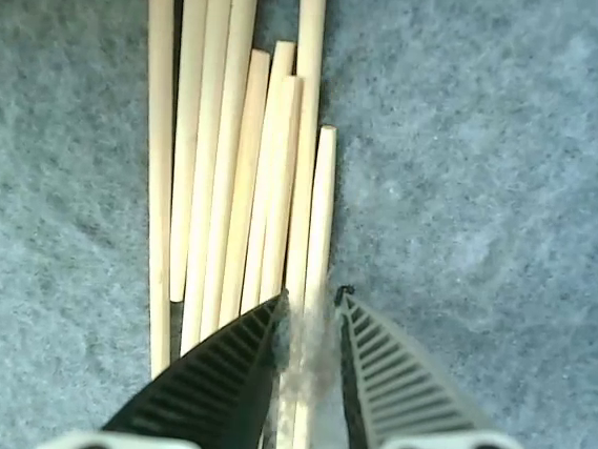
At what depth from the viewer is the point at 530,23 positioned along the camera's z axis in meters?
0.11

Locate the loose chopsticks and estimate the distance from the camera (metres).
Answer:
[245, 182], 0.127 metres

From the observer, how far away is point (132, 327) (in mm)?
150

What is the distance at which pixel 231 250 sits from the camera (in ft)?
0.44

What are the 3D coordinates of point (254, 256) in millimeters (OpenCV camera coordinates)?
(-12, 9, 133)

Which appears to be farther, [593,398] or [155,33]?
[593,398]

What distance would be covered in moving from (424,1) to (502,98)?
3.0 cm

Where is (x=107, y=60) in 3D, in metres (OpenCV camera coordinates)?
(-0.048, -0.041, 0.122)

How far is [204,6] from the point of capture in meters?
0.11

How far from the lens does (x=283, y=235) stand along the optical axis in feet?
0.42

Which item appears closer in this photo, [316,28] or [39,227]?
[316,28]

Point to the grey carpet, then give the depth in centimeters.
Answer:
(495, 170), 12.1 centimeters

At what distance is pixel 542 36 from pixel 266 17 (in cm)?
6.4

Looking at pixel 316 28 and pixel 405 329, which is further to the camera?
pixel 405 329

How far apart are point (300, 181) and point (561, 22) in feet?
0.23

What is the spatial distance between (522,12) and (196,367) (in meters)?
0.11

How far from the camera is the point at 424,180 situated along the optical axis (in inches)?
4.88

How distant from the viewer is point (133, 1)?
0.12 metres

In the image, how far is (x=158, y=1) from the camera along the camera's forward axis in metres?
0.11
